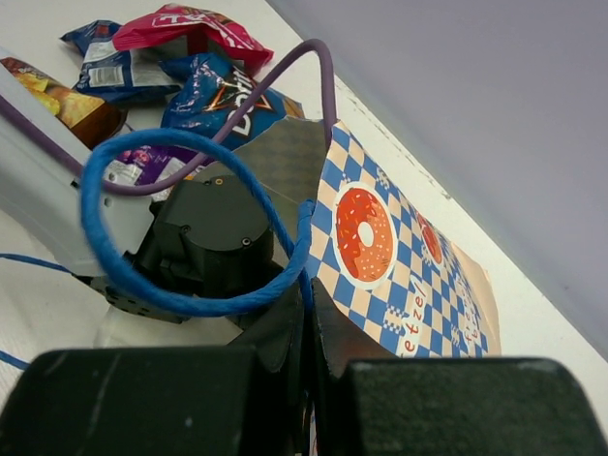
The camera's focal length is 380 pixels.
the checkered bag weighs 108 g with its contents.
- Depth of the paper bag at (x=380, y=250) from the viewer? A rough figure will do. Don't use digits.
- Nineteen centimetres
- Which is closest to the camera between pixel (x=48, y=319) and pixel (x=577, y=93)?
- Pixel (x=48, y=319)
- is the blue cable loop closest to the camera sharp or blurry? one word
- blurry
- From the camera's point of view, is pixel (x=65, y=288) more than 20 centimetres away? (Y/N)
- Y
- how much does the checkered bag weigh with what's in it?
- 108 g
- Where along the depth axis is pixel (x=37, y=252), counting from the camera? A rough figure will do. Don't use digits.
- Forty centimetres
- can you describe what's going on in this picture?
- a gripper with dark fingers is reaching over a pale surface, with a loop of blue cable hanging in front of the view. a blue-and-white checkered bag with red ring shapes on it sits on the right, and several shiny snack packets are piled at the upper left. there's also a black motor-like part and a purple cable near the middle.
